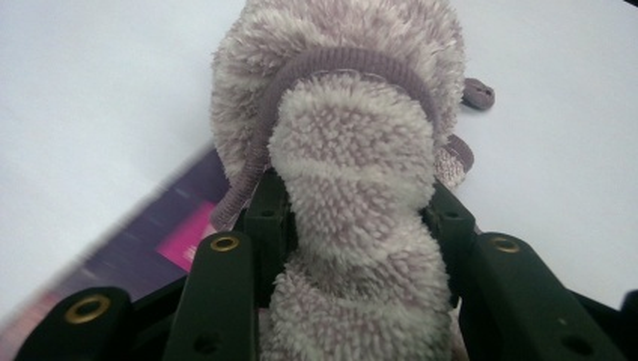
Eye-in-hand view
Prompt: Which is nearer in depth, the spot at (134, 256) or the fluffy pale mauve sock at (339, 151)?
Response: fluffy pale mauve sock at (339, 151)

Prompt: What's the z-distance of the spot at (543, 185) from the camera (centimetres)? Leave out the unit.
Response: 14.8

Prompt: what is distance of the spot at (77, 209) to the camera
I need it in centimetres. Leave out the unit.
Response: 12.3

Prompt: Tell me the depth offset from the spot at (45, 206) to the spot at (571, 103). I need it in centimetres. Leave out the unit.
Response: 5.0

